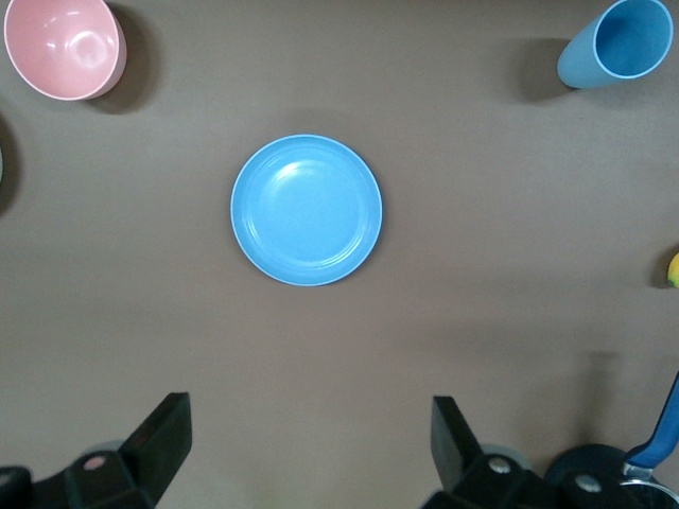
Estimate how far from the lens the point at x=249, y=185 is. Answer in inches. 21.3 inches
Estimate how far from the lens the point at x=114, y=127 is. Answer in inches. 21.6 inches
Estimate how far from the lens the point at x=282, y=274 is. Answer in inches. 22.1 inches
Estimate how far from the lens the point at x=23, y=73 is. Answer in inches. 19.3 inches
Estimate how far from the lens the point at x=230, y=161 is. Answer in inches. 21.7 inches
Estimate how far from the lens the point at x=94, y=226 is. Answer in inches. 22.6 inches
